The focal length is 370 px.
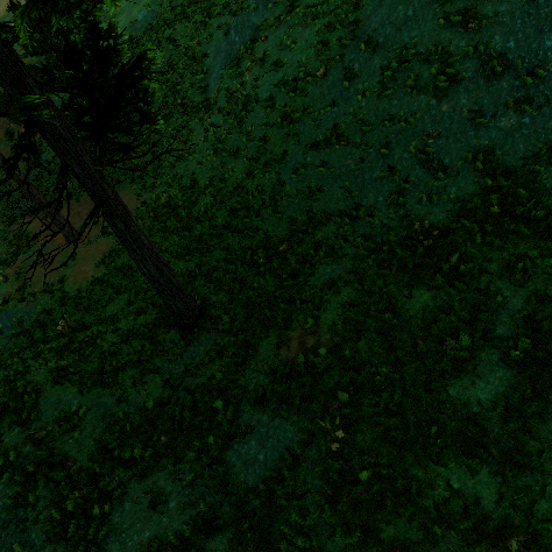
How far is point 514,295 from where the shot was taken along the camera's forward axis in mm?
7989

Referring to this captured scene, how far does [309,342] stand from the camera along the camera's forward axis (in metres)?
9.64

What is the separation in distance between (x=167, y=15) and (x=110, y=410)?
99.9 feet

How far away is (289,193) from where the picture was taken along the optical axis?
14.3 m

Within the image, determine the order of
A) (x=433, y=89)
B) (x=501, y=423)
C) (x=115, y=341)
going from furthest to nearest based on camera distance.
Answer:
(x=115, y=341)
(x=433, y=89)
(x=501, y=423)

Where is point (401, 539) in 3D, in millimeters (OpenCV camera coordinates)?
(1981, 4180, 5559)

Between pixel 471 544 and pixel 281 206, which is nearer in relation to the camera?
pixel 471 544

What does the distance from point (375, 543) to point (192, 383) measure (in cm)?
653

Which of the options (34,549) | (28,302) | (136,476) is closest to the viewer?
(34,549)

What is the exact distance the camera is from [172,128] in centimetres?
2379

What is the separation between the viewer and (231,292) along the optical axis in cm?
1338

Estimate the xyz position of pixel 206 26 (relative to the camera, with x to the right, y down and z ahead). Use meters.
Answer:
(-4.36, -15.63, 24.92)

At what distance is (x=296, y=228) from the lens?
43.9ft

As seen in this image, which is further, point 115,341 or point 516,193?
point 115,341

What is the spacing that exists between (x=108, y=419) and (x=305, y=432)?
18.0 ft

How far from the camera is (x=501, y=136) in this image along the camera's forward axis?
10030mm

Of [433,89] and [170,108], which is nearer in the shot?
[433,89]

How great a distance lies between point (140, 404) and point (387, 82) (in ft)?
41.2

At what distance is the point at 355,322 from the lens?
9.22 meters

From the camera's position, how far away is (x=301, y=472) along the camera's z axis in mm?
6984

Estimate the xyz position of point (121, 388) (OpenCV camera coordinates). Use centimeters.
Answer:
(-450, 331, 1068)

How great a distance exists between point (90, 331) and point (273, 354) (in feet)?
29.3

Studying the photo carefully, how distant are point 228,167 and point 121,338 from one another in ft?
29.6
